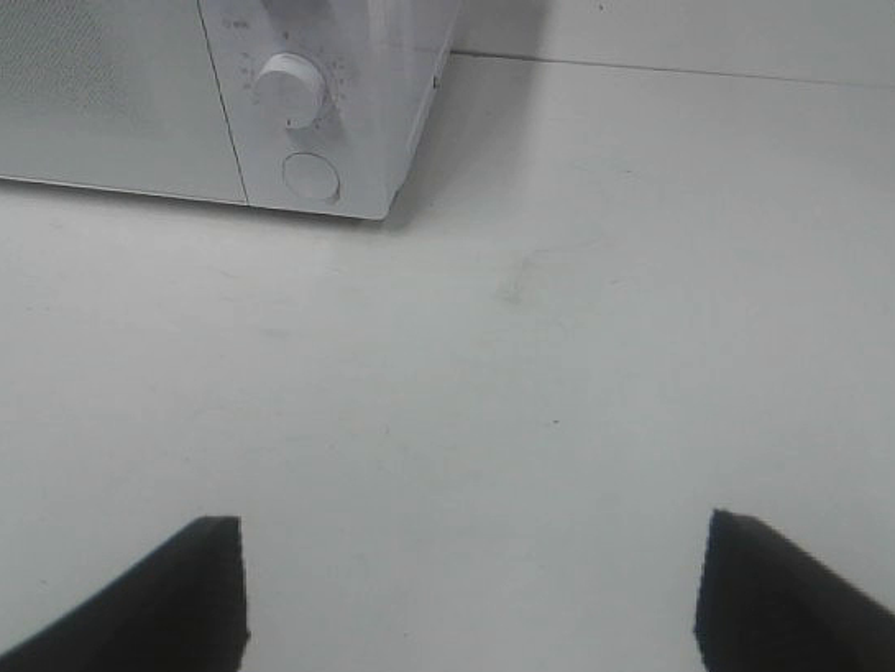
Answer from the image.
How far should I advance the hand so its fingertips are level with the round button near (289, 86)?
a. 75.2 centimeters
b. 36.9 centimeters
b
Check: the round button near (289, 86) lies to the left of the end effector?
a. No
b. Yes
b
